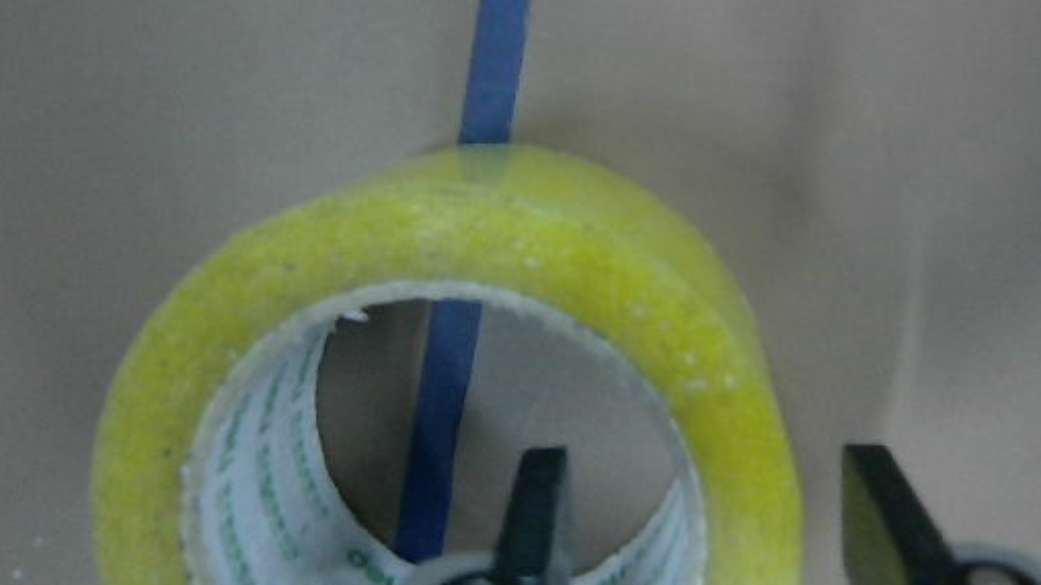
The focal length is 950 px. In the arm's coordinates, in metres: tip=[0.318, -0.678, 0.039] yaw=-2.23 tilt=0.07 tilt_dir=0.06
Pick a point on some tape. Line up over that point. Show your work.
Tape: at (222, 516)
Going straight down, the gripper lands at: (705, 502)
Error right in the image ≈ -0.080 m
Error up in the image ≈ 0.002 m
Image right, in the arm's axes = (cos(yaw), sin(yaw)) = (cos(-2.23), sin(-2.23)) = (-0.612, -0.790)
Image up, in the arm's axes = (-sin(yaw), cos(yaw)) = (0.790, -0.612)
Move = error right × image right + error up × image up = -0.080 × (-0.612, -0.790) + 0.002 × (0.790, -0.612) = (0.051, 0.062) m
Goal = tip + move = (0.318, -0.678) + (0.051, 0.062) = (0.369, -0.616) m
Distance to move = √(0.051² + 0.062²) = 0.080 m
Lined up to begin with (within 0.02 m)? 0.080 ≥ 0.02, so no
